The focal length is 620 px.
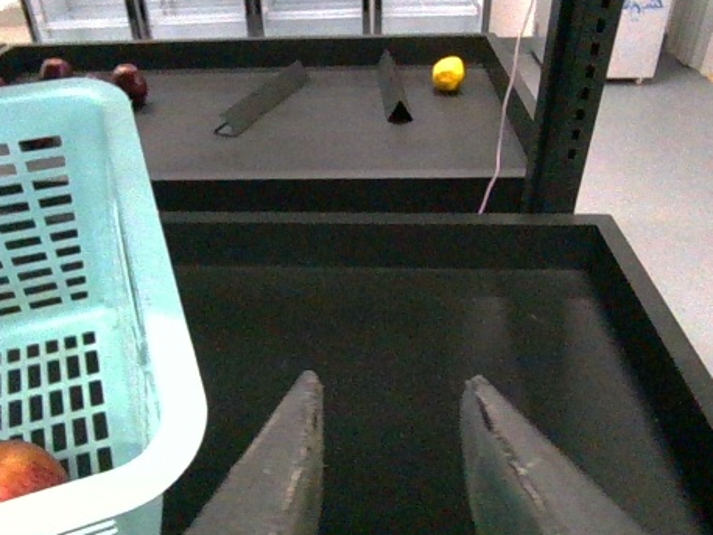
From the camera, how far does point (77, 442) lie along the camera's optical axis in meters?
0.42

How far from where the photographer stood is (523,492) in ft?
0.24

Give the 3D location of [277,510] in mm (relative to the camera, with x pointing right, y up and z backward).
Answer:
(-9, -27, -69)

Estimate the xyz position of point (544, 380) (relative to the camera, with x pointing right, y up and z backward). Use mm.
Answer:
(195, -118, -653)

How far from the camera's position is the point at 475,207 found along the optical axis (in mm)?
875

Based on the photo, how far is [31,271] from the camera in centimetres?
45.4

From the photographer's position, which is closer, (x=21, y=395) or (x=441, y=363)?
(x=21, y=395)

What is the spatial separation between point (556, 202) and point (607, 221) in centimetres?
6.8

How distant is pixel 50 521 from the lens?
0.20 m

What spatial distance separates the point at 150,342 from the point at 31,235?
231 mm

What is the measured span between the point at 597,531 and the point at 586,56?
2.373 feet

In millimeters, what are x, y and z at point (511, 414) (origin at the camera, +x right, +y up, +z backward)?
(22, -21, -88)

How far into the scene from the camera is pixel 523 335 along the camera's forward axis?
27.98 inches

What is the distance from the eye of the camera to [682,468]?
0.55 m

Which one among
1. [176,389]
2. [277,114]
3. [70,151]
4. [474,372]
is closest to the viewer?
[176,389]

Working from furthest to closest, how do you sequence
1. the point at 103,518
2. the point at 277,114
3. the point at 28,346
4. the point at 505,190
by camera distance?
1. the point at 277,114
2. the point at 505,190
3. the point at 28,346
4. the point at 103,518

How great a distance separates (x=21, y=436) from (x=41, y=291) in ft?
0.36

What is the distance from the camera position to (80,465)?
0.41 meters

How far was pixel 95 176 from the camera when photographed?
16.49 inches

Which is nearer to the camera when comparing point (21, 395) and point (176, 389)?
point (176, 389)

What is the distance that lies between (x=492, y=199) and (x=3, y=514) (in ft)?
2.48

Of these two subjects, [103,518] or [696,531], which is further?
[696,531]
